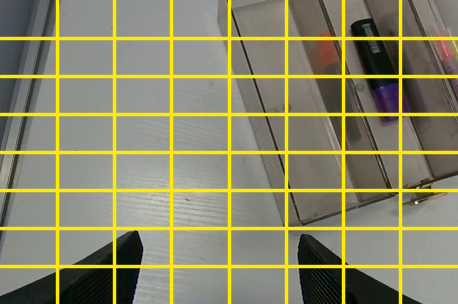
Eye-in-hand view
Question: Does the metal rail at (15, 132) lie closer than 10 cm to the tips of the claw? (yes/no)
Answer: No

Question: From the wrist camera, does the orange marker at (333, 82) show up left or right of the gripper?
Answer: right

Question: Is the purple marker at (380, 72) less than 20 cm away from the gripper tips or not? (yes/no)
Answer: No

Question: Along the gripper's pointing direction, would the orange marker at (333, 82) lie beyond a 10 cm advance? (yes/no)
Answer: Yes

